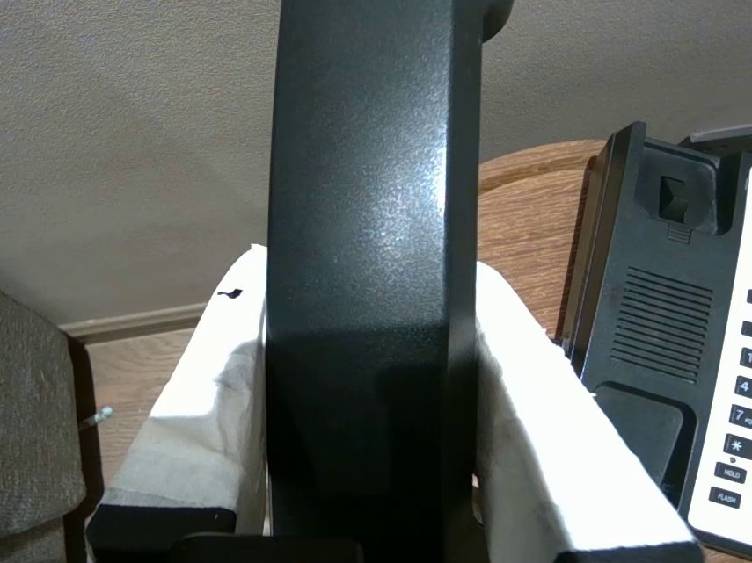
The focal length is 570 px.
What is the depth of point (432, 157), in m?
0.087
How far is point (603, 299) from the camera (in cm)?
29.5
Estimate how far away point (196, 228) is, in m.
0.609
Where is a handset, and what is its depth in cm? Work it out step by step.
Location: (369, 265)
Opposite edges: (269, 264), (474, 282)
Span in the image = sqrt((474 - 269)^2 + (282 - 264)^2) = 206 px
Real span: about 3.3 cm
Distance = focal length * real span / span in the image = 570 * 3.3 / 206 = 9.1 cm
